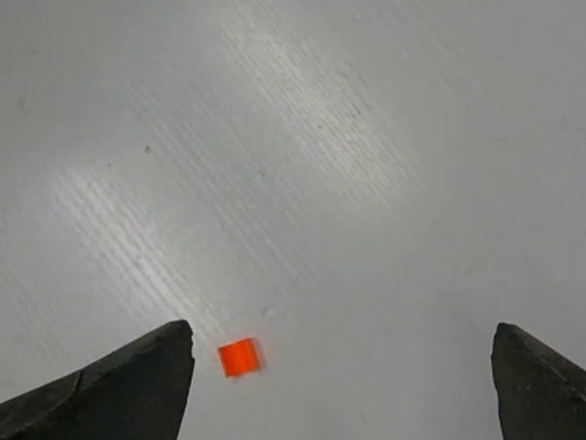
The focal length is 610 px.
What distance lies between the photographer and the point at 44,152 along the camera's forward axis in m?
0.35

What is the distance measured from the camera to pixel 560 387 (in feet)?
0.30

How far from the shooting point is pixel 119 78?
0.35 m

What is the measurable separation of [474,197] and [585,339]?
8.8 centimetres

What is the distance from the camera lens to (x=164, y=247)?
330 millimetres

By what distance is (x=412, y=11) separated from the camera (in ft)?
1.05

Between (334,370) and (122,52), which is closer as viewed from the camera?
(334,370)

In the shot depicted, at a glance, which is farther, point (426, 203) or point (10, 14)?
point (10, 14)

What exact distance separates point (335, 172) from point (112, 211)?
0.12 m

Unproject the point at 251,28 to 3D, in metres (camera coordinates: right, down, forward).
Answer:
(-0.021, -0.101, 0.337)

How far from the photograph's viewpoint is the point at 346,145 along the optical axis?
31.8cm

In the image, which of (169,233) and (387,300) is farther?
(169,233)

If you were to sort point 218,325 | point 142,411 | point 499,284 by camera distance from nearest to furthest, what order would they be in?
point 142,411 → point 499,284 → point 218,325

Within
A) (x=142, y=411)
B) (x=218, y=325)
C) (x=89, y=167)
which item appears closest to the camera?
(x=142, y=411)

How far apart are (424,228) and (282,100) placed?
0.10m

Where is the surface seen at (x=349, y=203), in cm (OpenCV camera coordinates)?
(2.9, -0.8, 31.3)

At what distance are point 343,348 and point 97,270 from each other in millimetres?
137

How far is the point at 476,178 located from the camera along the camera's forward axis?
302mm

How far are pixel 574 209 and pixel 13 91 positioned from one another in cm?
30.7

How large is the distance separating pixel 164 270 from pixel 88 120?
0.09 meters

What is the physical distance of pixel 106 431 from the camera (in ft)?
0.34

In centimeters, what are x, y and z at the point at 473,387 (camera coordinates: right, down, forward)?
(8.8, 8.2, 28.9)

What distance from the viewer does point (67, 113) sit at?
1.151ft
